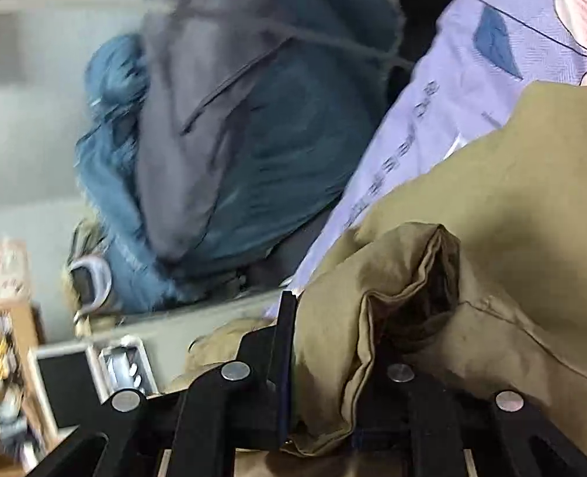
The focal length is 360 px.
I'd like the distance from the camera to the sheet located at 520,24. Measure in centimetres. (Use 'n/a' if it's out of view.)
Answer: 13.4 cm.
